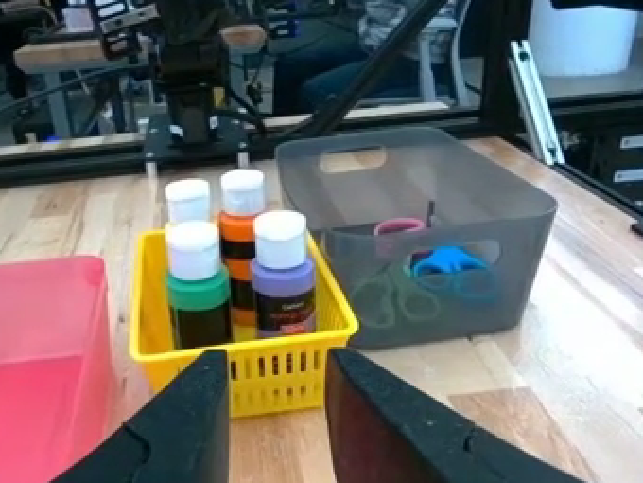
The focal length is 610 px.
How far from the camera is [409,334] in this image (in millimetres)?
385

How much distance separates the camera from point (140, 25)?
0.51 meters

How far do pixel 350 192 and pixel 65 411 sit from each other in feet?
0.99

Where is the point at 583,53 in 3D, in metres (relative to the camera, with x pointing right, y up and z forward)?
(1.642, 1.186, 4.238)

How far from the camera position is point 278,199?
61.8 centimetres

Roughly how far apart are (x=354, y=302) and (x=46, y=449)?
0.19m

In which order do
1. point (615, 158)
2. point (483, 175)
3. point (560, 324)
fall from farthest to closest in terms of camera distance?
point (615, 158)
point (483, 175)
point (560, 324)

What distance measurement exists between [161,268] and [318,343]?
5.80 inches

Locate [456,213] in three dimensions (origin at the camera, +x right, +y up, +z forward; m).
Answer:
(0.104, 0.022, 0.505)

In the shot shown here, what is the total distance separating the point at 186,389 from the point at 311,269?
24.0cm

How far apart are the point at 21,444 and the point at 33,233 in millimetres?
299

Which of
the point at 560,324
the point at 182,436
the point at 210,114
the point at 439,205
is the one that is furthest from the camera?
the point at 210,114

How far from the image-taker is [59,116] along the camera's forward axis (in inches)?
75.15

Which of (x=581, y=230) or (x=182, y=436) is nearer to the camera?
(x=182, y=436)

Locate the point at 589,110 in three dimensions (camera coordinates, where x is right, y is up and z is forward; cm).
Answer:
(31.1, 15.3, 78.5)

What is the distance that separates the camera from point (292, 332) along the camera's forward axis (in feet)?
1.06

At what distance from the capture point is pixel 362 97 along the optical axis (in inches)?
28.89

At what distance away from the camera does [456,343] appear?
1.287 feet

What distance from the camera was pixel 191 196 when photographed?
360 millimetres

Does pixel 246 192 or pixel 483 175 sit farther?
pixel 483 175

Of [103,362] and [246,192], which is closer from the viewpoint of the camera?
[103,362]

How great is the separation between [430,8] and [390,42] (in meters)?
0.05

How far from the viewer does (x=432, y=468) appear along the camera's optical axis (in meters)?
0.07
